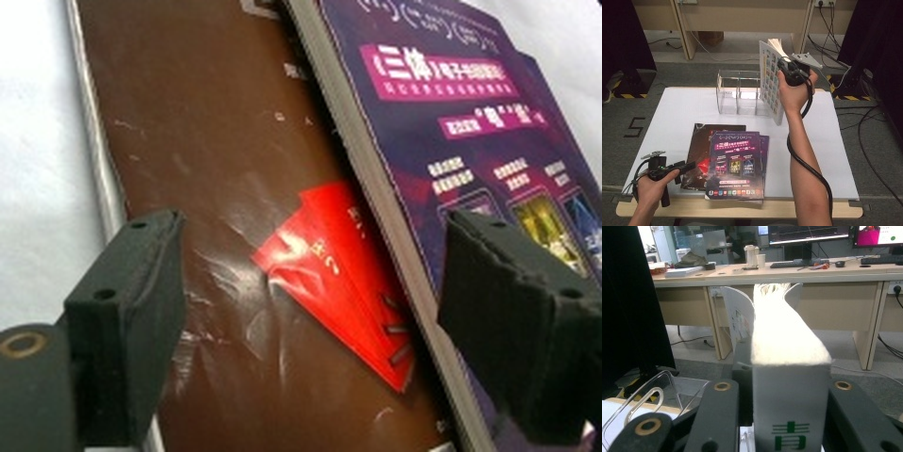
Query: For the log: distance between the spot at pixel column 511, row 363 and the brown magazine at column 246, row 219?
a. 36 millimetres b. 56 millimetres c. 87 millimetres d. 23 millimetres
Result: c. 87 millimetres
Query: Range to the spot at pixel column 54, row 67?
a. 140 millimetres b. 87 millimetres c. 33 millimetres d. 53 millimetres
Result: a. 140 millimetres
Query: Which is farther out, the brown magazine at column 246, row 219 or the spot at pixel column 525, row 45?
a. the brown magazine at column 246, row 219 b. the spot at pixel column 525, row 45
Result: b. the spot at pixel column 525, row 45
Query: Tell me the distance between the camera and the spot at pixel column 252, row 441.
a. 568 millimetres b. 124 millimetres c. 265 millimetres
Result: b. 124 millimetres
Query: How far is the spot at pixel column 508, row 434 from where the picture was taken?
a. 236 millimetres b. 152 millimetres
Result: b. 152 millimetres
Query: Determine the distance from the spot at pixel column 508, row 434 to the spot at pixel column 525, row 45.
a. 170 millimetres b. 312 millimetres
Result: b. 312 millimetres
